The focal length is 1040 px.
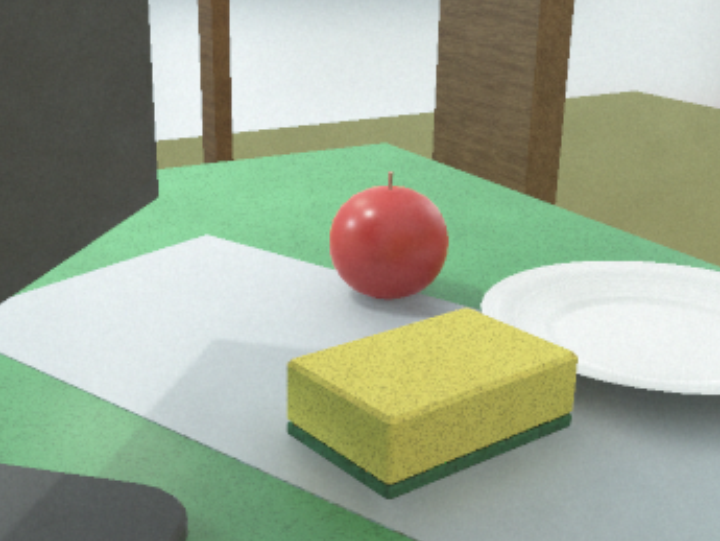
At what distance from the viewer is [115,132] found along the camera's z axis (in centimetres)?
46.9

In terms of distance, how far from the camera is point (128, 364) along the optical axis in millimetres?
511

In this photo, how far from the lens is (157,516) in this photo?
367 millimetres

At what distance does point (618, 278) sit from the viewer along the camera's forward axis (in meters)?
0.610

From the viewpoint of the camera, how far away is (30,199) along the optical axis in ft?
1.305

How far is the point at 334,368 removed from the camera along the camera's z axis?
0.428m

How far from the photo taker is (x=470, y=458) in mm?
421
